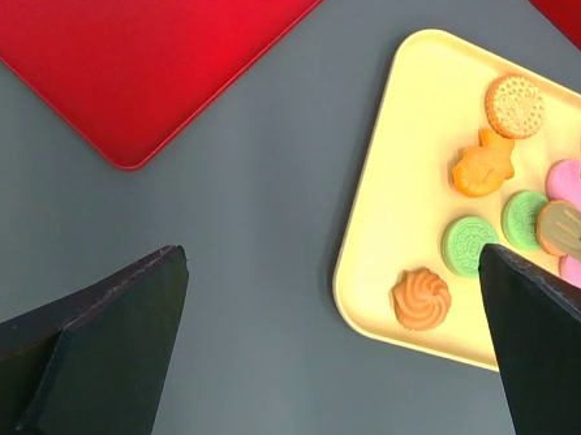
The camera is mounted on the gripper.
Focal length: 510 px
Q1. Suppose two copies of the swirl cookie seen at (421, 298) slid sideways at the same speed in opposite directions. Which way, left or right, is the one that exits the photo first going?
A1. Right

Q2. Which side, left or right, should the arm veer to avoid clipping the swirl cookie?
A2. Left

